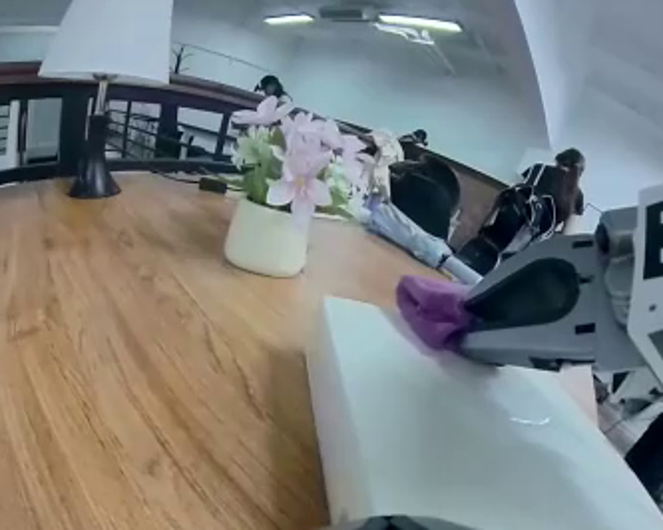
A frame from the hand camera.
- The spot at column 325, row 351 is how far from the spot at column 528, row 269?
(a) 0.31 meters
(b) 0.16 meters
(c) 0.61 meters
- b
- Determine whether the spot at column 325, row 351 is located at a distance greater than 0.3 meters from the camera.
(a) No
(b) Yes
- a
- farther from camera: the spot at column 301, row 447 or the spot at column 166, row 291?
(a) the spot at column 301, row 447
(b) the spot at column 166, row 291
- b
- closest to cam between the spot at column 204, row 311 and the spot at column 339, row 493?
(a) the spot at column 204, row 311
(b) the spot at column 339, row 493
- b
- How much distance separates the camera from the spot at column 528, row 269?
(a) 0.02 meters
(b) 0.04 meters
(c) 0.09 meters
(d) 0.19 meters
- d
